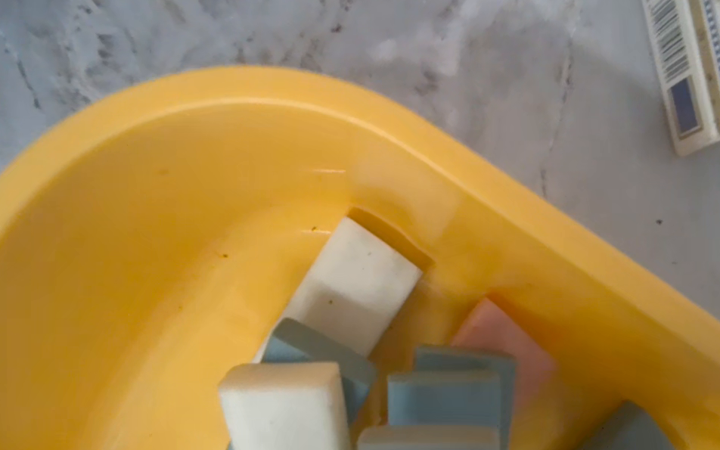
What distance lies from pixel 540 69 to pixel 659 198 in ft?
0.161

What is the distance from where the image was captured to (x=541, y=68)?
0.475 feet

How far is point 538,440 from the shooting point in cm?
13.1

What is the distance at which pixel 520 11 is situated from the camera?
0.481 feet

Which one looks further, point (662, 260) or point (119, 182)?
point (662, 260)

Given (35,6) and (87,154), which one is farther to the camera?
(35,6)

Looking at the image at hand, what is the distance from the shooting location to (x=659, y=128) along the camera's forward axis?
0.463 feet

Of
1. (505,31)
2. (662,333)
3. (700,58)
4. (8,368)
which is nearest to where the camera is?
(662,333)

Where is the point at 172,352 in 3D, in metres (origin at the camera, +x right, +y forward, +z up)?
(-0.048, 0.140, -0.032)

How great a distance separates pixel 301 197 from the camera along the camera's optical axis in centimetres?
13.0

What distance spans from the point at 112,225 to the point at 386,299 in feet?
0.199

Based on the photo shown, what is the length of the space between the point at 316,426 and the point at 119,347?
0.054 metres

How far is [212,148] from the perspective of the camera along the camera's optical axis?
9.4cm

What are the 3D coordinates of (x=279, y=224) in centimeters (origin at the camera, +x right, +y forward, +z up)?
(-2.0, 13.9, 0.0)

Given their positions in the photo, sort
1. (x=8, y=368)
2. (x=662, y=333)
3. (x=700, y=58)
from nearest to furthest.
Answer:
(x=662, y=333)
(x=8, y=368)
(x=700, y=58)

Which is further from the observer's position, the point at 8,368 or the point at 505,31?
the point at 505,31

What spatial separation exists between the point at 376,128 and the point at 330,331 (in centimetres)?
6.3

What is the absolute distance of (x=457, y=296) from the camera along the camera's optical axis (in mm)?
133

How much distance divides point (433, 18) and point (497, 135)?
35mm

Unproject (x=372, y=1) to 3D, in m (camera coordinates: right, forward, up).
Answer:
(0.005, 0.150, 0.057)

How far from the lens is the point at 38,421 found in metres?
0.115

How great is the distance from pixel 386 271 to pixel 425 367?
2.5 cm

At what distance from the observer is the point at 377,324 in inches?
5.02
